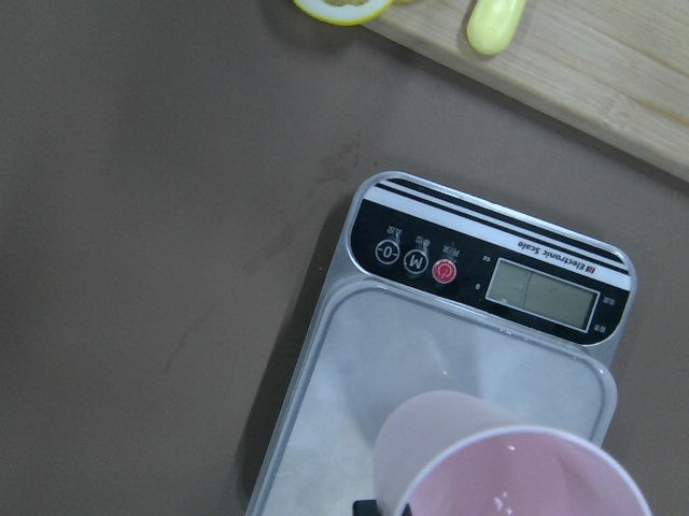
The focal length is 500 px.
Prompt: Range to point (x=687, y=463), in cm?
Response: Approximately 28.0 cm.

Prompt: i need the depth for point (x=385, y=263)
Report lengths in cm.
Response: Approximately 23.8 cm.

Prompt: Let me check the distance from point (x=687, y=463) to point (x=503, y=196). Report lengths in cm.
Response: I'd say 18.5 cm.

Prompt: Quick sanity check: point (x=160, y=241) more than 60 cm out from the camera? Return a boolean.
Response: false

